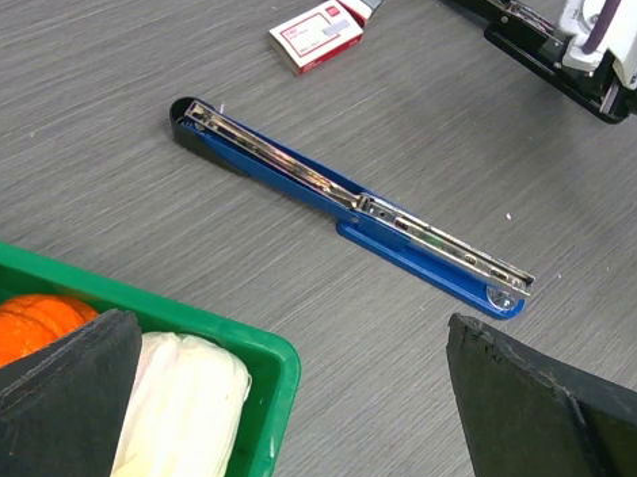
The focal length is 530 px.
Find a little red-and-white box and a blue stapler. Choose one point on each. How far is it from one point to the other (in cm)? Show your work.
Little red-and-white box: pixel (324, 31), depth ≈ 41.9 cm
Blue stapler: pixel (457, 268), depth ≈ 38.3 cm
Gap in the image plane ≈ 20.9 cm
Depth gap = 41.9 - 38.3 = 3.6 cm
Distance = √(gap in the image plane² + depth gap²) = √(20.9² + 3.6²) = 21.2 cm
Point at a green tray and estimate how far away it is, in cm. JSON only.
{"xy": [18, 270], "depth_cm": 26.7}
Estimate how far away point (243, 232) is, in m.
0.367
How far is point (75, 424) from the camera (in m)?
0.107
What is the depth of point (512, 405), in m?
0.104
